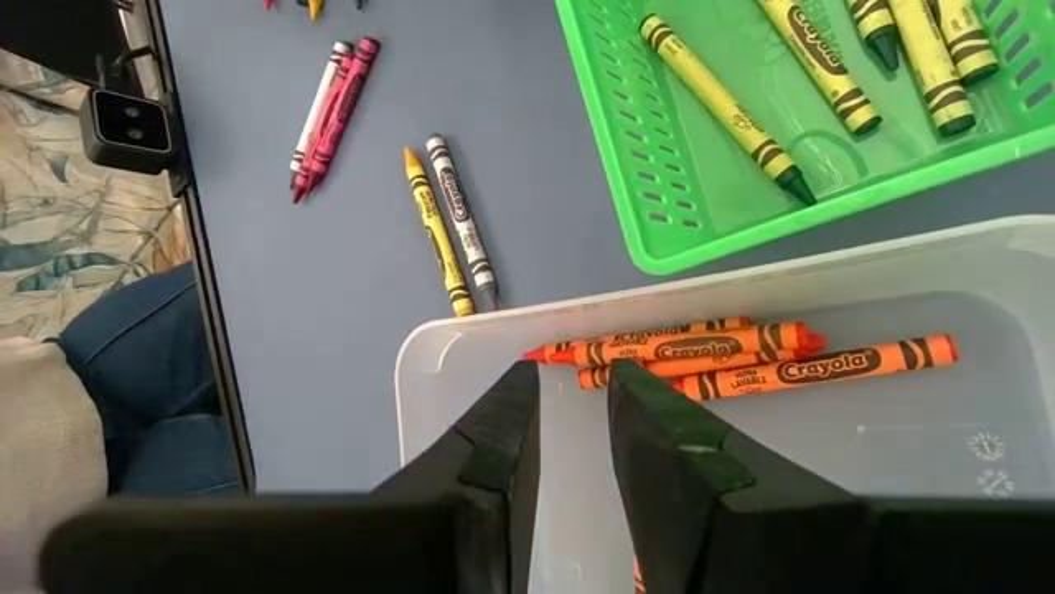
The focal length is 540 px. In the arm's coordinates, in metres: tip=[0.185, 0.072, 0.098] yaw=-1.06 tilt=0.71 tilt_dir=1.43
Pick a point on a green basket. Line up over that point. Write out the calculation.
Green basket: pixel (701, 207)
Where the gripper would land: (702, 360)
Offset right in the picture: about 0.001 m
Offset up in the picture: about 0.052 m
Picture right, in the arm's axes = (cos(yaw), sin(yaw)) = (cos(-1.06), sin(-1.06)) = (0.489, -0.872)
Picture up, in the arm's axes = (-sin(yaw), cos(yaw)) = (0.872, 0.489)
Move = offset right * picture right + offset up * picture up = 0.001 * (0.489, -0.872) + 0.052 * (0.872, 0.489) = (0.046, 0.025) m
New position = tip + move = (0.185, 0.072) + (0.046, 0.025) = (0.231, 0.097) m
Length of the move = sqrt(0.046^2 + 0.025^2) = 0.052 m
Lined up before moving (within 0.02 m)? 0.052 >= 0.02, so no
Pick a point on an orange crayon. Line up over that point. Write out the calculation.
Orange crayon: pixel (917, 353)
Where the gripper would land: (702, 360)
Offset right in the picture: about 0.061 m
Offset up in the picture: about 0.004 m
Picture right, in the arm's axes = (cos(yaw), sin(yaw)) = (cos(-1.06), sin(-1.06)) = (0.489, -0.872)
Picture up, in the arm's axes = (-sin(yaw), cos(yaw)) = (0.872, 0.489)
Move = offset right * picture right + offset up * picture up = 0.061 * (0.489, -0.872) + 0.004 * (0.872, 0.489) = (0.033, -0.051) m
New position = tip + move = (0.185, 0.072) + (0.033, -0.051) = (0.218, 0.021) m
Length of the move = sqrt(0.033^2 + (-0.051)^2) = 0.061 m
Lined up before moving (within 0.02 m)? 0.061 >= 0.02, so no
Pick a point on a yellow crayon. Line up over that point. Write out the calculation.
Yellow crayon: pixel (416, 172)
Where the gripper would land: (702, 360)
Offset right in the picture: about -0.136 m
Offset up in the picture: about 0.085 m
Picture right, in the arm's axes = (cos(yaw), sin(yaw)) = (cos(-1.06), sin(-1.06)) = (0.489, -0.872)
Picture up, in the arm's axes = (-sin(yaw), cos(yaw)) = (0.872, 0.489)
Move = offset right * picture right + offset up * picture up = -0.136 * (0.489, -0.872) + 0.085 * (0.872, 0.489) = (0.008, 0.160) m
New position = tip + move = (0.185, 0.072) + (0.008, 0.160) = (0.193, 0.232) m
Length of the move = sqrt(0.008^2 + 0.160^2) = 0.160 m
Lined up before moving (within 0.02 m)? 0.160 >= 0.02, so no
